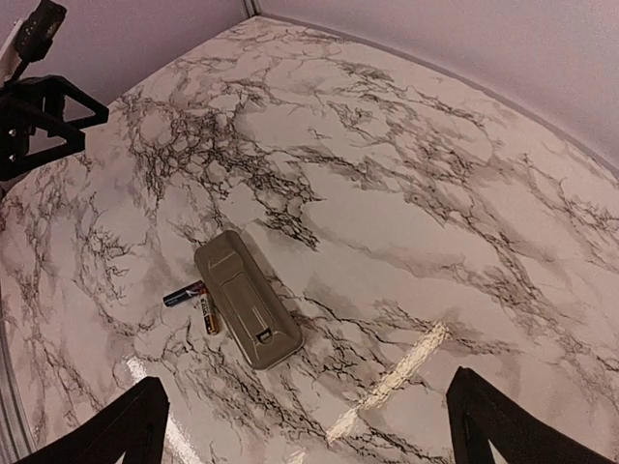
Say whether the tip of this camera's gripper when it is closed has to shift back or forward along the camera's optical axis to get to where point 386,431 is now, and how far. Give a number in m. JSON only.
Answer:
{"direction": "forward", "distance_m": 0.115}

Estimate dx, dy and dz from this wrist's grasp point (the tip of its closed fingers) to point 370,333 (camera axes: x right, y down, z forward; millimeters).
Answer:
(53, 31, 159)

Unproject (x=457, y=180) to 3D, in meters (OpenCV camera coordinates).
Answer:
(0.160, -0.051, 0.314)

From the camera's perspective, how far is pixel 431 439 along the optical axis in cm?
19.8

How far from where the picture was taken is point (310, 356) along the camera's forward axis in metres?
0.252

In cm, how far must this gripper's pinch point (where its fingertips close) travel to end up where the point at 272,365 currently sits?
17.0

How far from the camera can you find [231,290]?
0.888ft

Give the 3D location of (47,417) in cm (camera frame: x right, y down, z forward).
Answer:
(-27.5, 20.3, 24.7)

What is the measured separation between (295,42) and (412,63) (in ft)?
0.721

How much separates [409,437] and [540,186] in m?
0.279

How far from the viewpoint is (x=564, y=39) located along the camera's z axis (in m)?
0.262

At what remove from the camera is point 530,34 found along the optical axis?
296 millimetres

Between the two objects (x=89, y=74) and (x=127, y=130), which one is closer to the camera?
(x=127, y=130)

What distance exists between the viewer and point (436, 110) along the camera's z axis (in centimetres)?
37.5

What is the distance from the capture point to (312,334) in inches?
10.27

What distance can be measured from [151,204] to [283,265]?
7.66 inches

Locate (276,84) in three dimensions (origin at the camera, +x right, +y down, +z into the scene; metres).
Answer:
(-0.038, -0.216, 0.465)

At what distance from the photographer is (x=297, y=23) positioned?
61.9 cm

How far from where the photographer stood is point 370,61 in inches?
18.08

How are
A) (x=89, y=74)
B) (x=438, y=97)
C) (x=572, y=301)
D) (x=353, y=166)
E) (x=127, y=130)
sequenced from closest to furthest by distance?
1. (x=572, y=301)
2. (x=353, y=166)
3. (x=438, y=97)
4. (x=127, y=130)
5. (x=89, y=74)

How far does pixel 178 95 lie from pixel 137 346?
0.414m

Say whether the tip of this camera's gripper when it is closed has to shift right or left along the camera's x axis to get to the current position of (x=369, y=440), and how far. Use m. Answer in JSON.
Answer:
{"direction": "right", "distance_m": 0.048}

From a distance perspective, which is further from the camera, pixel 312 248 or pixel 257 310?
pixel 312 248

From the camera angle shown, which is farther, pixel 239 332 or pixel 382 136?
pixel 382 136

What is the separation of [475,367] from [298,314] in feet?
0.497

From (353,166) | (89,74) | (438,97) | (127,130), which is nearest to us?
(353,166)

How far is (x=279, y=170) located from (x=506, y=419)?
13.08 inches
